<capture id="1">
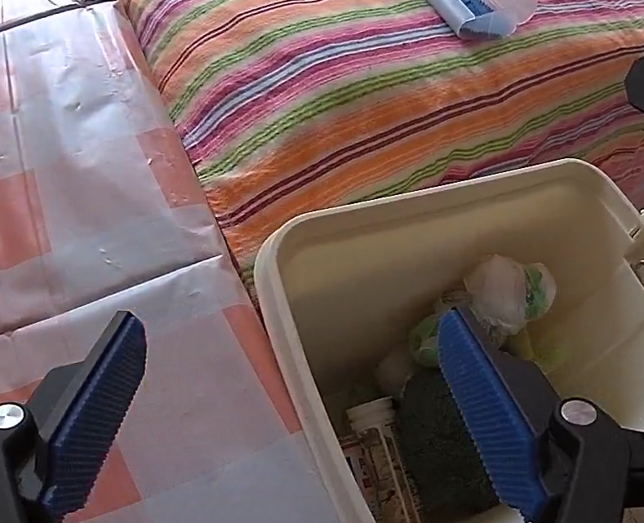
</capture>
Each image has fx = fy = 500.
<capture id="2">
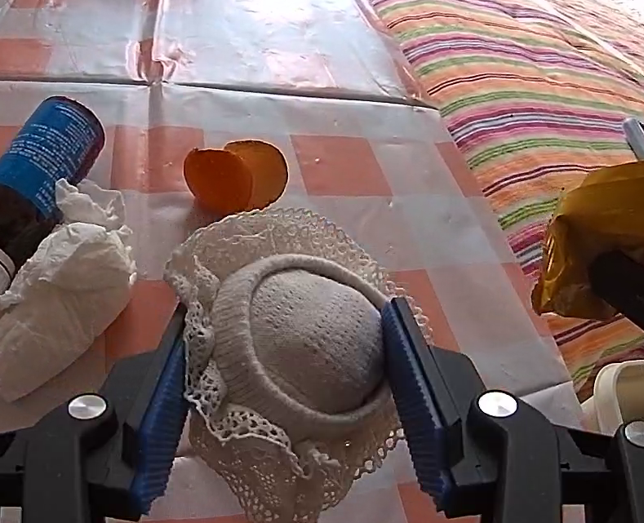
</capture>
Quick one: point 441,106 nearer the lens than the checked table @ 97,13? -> no
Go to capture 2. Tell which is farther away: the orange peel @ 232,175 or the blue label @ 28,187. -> the orange peel
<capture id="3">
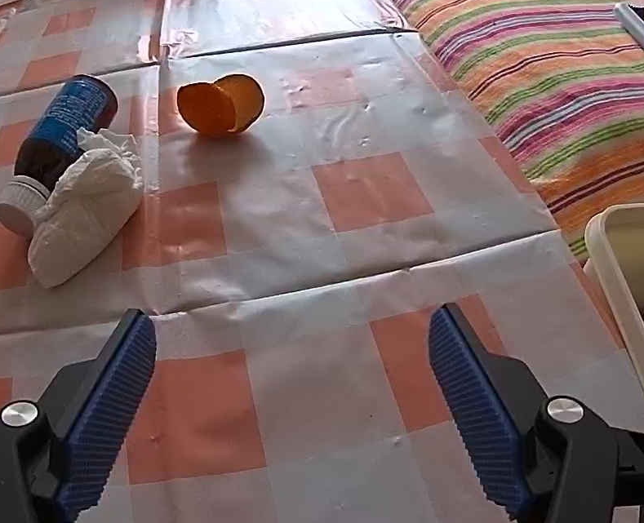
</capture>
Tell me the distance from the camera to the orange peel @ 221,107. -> 292 mm
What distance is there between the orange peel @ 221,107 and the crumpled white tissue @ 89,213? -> 107 mm
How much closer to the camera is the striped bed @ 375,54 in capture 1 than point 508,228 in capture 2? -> 67 mm
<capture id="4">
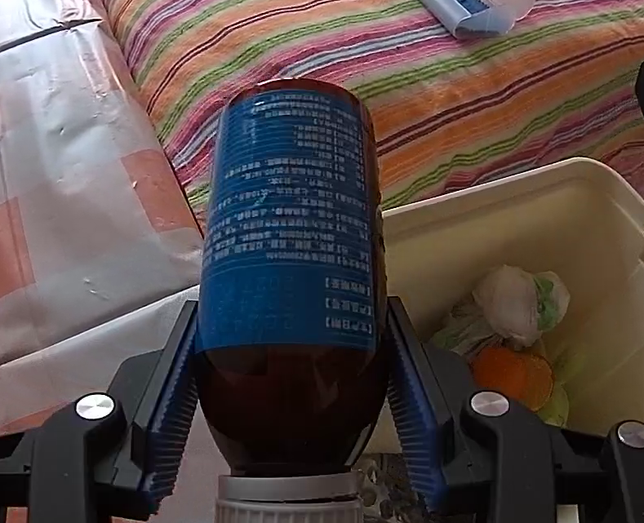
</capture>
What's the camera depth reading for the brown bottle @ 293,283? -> 95 mm
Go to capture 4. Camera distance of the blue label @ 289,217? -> 101 mm
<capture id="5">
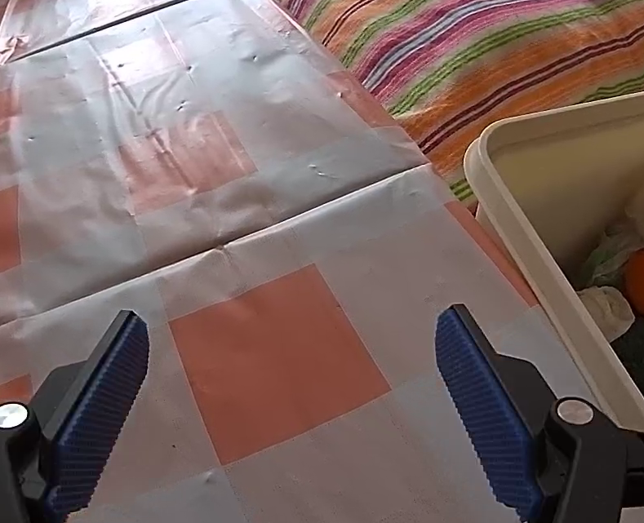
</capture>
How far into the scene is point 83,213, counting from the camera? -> 206 mm
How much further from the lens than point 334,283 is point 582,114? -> 38 mm
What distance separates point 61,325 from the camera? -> 171 mm
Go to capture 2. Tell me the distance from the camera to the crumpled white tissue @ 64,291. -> 178 mm
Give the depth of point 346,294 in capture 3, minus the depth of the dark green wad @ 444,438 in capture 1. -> -46 mm
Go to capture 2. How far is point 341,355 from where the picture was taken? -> 109 mm
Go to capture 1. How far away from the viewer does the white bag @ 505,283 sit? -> 272 mm
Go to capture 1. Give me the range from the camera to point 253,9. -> 316 mm
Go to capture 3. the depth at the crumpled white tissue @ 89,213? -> 239 mm
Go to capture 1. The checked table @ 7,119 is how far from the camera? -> 234 mm
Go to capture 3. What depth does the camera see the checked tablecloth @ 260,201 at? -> 278 mm
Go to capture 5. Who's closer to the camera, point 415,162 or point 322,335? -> point 322,335
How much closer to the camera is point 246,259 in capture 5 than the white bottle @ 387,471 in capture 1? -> 122 mm
